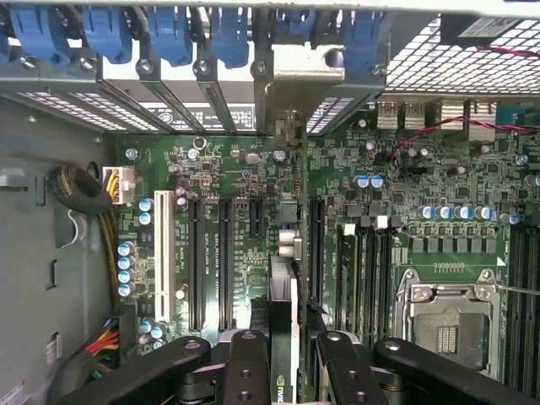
What distance separates the point at 83,299 from the point at 60,265?
a) 0.05 m
b) 0.03 m
b
I'm trying to figure out how much farther back the motherboard near 220,177 is than the blue clips near 229,35. Any idea?
a) 0.43 m
b) 0.23 m
c) 0.06 m
d) 0.12 m
d
If you measured from the camera, would the point at 374,101 or the point at 59,103 be closer?
a) the point at 374,101
b) the point at 59,103
b
the depth at the gpu near 284,330?
a) 0.07 m
b) 0.13 m
c) 0.23 m
d) 0.04 m
b
What's the distance to the point at 429,158 from the camera position?
a) 0.05 m
b) 0.10 m
c) 0.23 m
c
Depth difference? the point at 479,304 vs. the point at 83,299.
a) 0.06 m
b) 0.03 m
b
Estimate depth: the point at 60,265.
a) 0.07 m
b) 0.11 m
c) 0.27 m
d) 0.18 m
d
